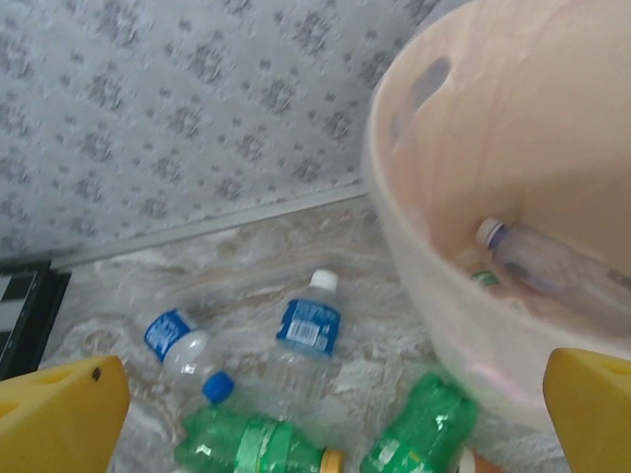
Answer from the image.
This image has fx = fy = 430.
A box must be placed so both the white screw cap @ (325, 279) and the green bottle @ (422, 440) are to its left in the image. Which one should it sit just beside, the green bottle @ (422, 440) or the white screw cap @ (325, 279)?
Answer: The green bottle
When the green bottle @ (422, 440) is pulled away from the white screw cap @ (325, 279), which side of the green bottle @ (422, 440) goes first, left or right?
Answer: Right
